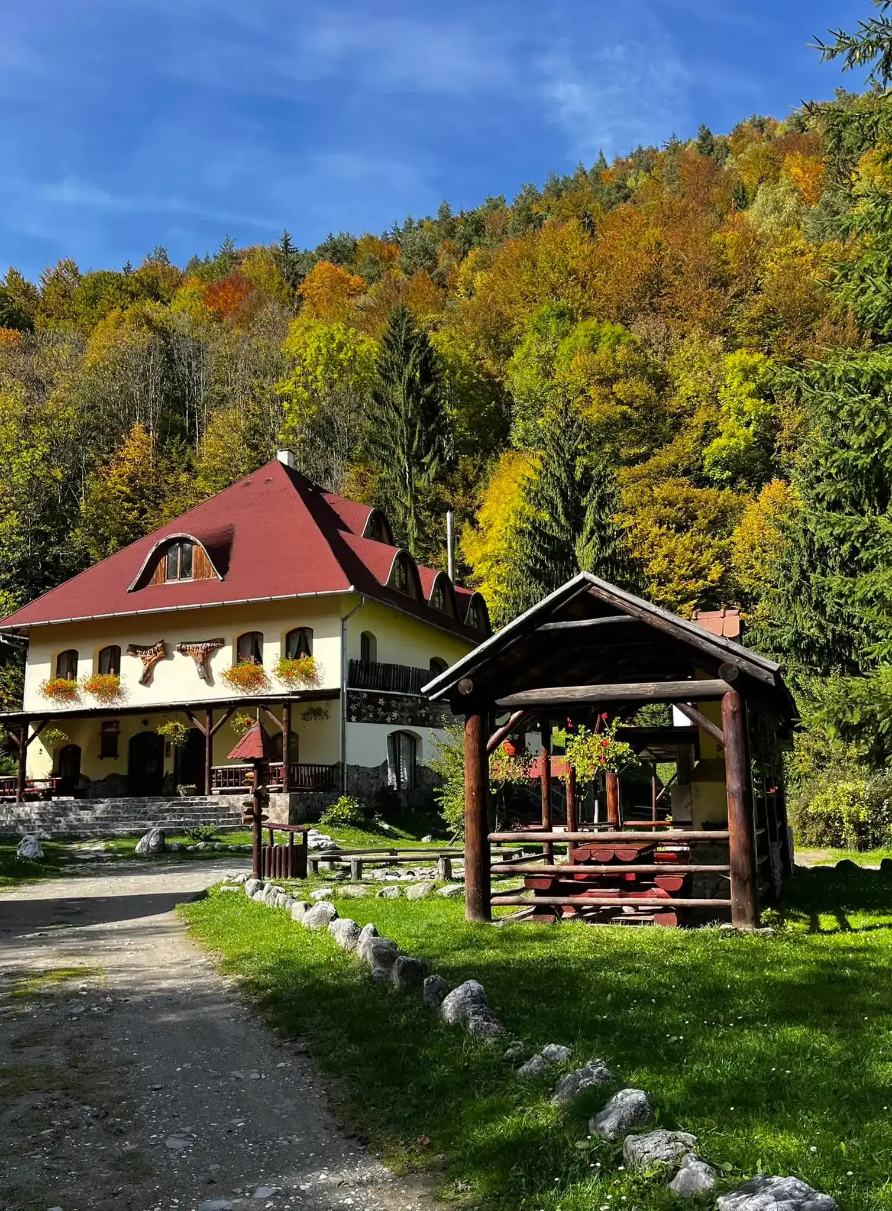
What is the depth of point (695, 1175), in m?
3.840
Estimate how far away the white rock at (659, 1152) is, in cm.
407.8
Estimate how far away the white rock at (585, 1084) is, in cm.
486.7
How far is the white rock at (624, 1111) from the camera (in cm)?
441.0
